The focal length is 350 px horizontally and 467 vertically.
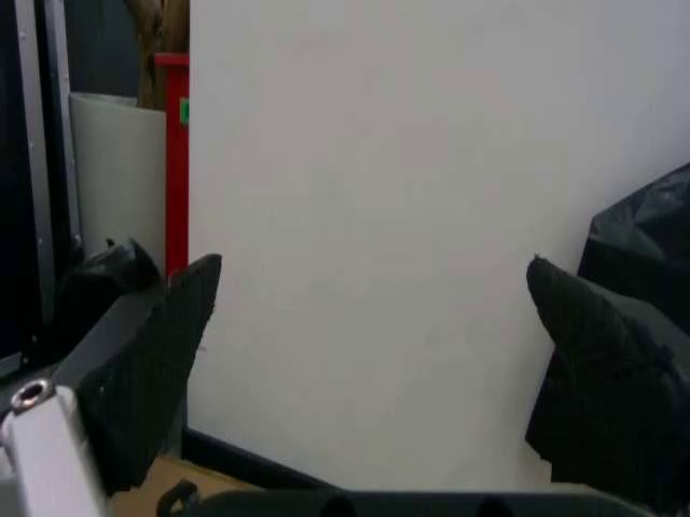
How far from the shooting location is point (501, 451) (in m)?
0.548

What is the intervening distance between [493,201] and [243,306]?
0.423 meters

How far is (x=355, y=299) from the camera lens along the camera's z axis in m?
0.562

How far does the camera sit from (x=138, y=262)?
0.733 m

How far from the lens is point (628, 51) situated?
1.368 feet

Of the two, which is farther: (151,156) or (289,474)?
(151,156)

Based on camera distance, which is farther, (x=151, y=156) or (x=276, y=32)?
(x=151, y=156)

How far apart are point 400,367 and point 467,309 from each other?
0.126 meters

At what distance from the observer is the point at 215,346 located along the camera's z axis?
0.646 meters

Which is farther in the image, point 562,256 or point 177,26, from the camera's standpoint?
point 177,26

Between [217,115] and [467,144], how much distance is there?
0.386 metres

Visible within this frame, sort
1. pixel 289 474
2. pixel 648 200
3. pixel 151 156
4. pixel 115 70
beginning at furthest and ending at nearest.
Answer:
1. pixel 115 70
2. pixel 151 156
3. pixel 289 474
4. pixel 648 200

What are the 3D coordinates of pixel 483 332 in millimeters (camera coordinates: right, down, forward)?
(210, 76, 521)

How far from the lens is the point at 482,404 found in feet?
1.778

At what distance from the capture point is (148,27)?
0.918m

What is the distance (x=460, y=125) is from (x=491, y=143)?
4.4 cm

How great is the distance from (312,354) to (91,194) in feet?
2.181

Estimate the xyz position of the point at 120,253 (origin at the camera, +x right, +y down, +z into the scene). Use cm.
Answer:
(-45.0, -1.7, 70.5)

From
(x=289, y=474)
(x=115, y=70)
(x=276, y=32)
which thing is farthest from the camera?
(x=115, y=70)

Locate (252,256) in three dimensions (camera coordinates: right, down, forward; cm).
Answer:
(-15.1, -0.9, 59.3)

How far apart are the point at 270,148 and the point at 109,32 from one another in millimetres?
847

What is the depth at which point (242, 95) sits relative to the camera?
545mm

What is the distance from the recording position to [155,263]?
0.842 metres
